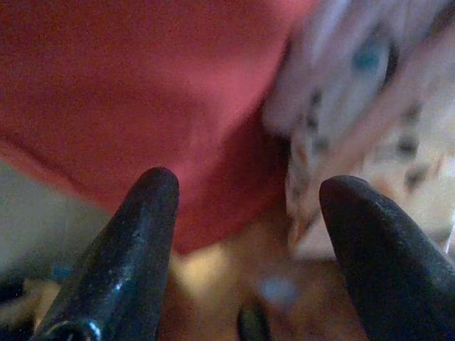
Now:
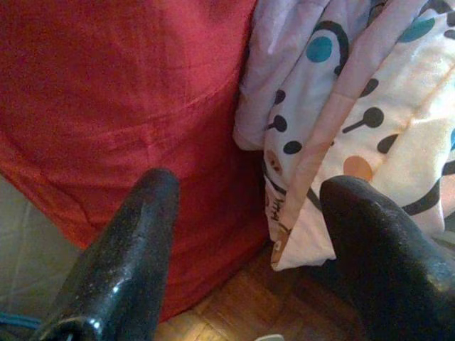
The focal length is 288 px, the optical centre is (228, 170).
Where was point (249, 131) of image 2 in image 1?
[278, 119]
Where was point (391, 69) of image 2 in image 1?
[436, 103]
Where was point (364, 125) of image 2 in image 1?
[395, 154]
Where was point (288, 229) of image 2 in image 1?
[307, 220]
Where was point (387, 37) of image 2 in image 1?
[441, 65]
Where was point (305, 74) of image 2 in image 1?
[345, 83]
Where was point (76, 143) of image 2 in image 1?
hidden
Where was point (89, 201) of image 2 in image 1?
hidden
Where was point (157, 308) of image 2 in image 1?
on the gripper
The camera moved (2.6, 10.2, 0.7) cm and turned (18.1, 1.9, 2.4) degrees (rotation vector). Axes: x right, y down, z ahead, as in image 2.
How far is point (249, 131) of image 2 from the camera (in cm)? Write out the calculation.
Same point in image 1: (278, 119)
Lens distortion: small
Without the rotation = (278, 119) rotated by (-18.1, -1.9, -2.4) degrees = (268, 209)
Disparity in y = 209 − 131 = 78 px
Pixels from centre = 209 − 170 = 39 px
Depth = (focal length × move down − pixels from centre × move ahead) / disparity = (288 × 10.2 − 39 × 0.7) / 78 = (2937.6 − 27.3) / 78 = 2910.3 / 78 = 37.3 cm
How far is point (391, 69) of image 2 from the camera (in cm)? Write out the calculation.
Same point in image 1: (436, 103)
Lens distortion: small
Without the rotation = (436, 103) rotated by (-18.1, -1.9, -2.4) degrees = (416, 188)
Disparity in y = 188 − 69 = 119 px
Pixels from centre = 188 − 170 = 18 px
Depth = (focal length × move down − pixels from centre × move ahead) / disparity = (288 × 10.2 − 18 × 0.7) / 119 = (2937.6 − 12.6) / 119 = 2925 / 119 = 24.6 cm
